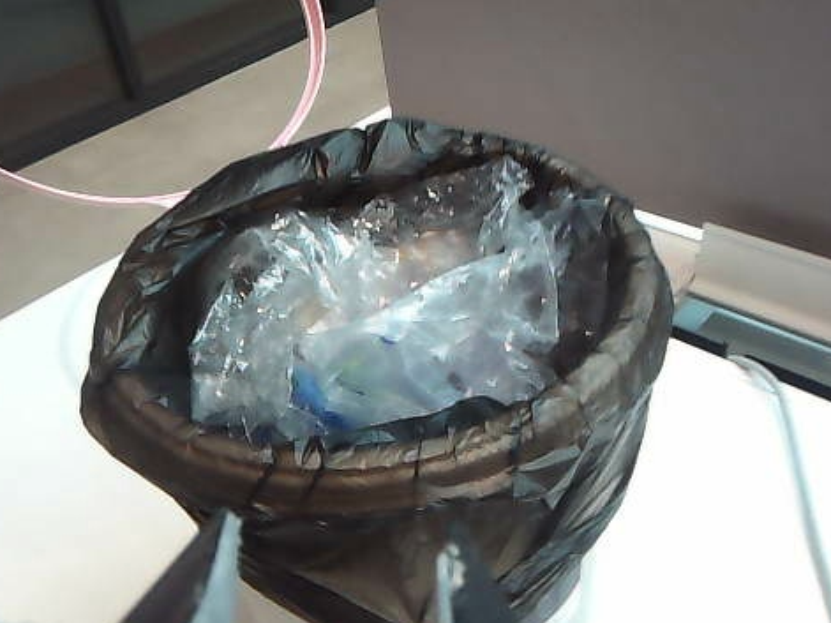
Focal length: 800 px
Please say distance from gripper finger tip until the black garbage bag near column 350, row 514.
6.8 inches
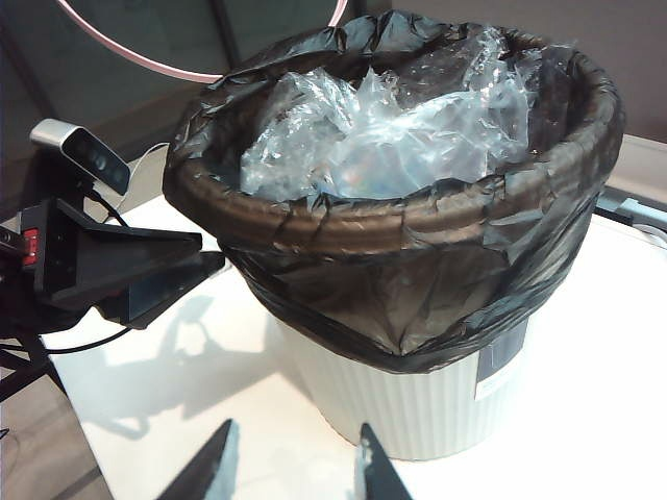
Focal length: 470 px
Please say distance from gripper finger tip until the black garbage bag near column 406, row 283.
4.6 inches
